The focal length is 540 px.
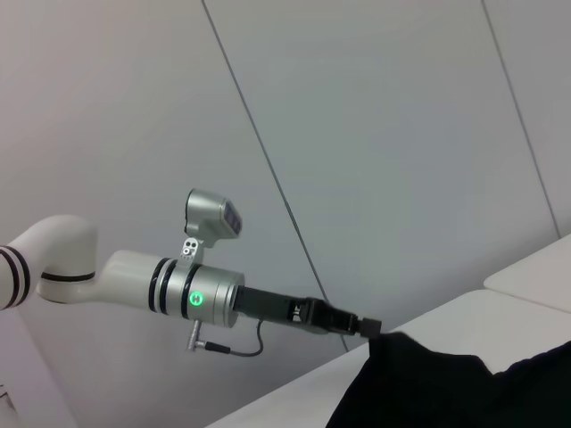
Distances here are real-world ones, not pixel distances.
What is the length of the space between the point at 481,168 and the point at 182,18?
19.67 inches

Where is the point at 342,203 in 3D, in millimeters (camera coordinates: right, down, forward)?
(78, -19, 815)

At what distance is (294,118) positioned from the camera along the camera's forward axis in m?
0.783

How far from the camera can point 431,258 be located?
0.855 metres

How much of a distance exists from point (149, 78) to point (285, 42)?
0.639 feet

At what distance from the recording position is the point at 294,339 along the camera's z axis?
822mm

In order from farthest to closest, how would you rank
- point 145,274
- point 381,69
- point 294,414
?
1. point 381,69
2. point 294,414
3. point 145,274

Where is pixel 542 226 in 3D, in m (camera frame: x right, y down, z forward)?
(0.409, 0.018, 0.888)

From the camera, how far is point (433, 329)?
0.734 metres

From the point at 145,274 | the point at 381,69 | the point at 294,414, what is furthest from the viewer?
the point at 381,69

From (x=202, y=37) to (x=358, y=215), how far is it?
339 millimetres

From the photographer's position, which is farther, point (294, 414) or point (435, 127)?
point (435, 127)

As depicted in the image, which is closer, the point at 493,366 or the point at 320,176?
the point at 493,366

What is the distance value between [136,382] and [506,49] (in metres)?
0.744

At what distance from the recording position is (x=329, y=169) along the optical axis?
80.4 cm

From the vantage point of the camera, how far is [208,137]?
759mm

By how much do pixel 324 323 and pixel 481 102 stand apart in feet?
1.630

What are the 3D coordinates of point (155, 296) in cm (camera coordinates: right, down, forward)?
(-13.0, 7.8, 52.3)

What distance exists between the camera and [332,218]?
814 millimetres

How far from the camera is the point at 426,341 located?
706 mm

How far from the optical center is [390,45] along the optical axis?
0.801 m

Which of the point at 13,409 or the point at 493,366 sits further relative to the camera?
the point at 13,409

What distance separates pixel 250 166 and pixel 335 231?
0.164m
